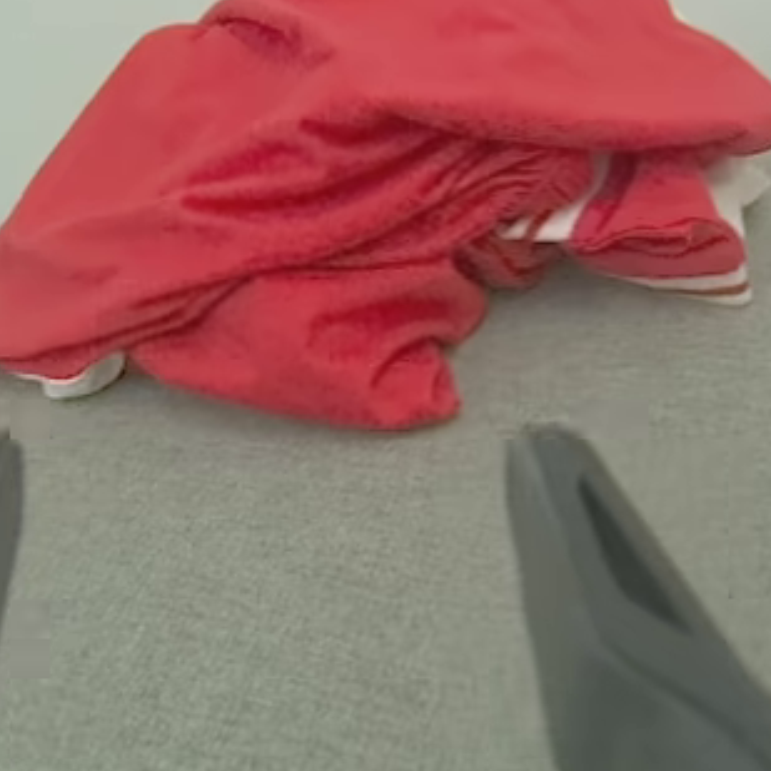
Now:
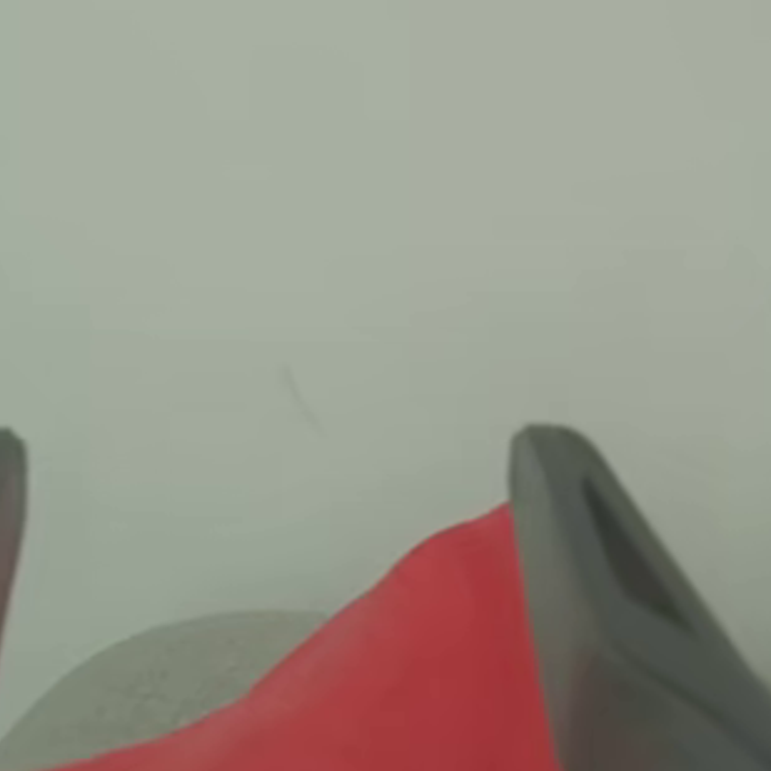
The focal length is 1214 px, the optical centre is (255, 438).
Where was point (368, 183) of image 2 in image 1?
out of view
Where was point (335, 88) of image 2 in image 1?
out of view
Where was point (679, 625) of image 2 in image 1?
on the gripper
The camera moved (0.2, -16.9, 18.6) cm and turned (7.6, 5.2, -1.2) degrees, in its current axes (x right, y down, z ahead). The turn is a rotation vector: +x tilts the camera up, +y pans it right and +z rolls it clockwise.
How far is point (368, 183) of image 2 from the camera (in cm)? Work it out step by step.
Same point in image 1: out of view, so can't triangulate
Estimated depth ≈ 52.2 cm
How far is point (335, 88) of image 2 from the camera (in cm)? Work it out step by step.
Same point in image 1: out of view, so can't triangulate
Estimated depth ≈ 51.1 cm
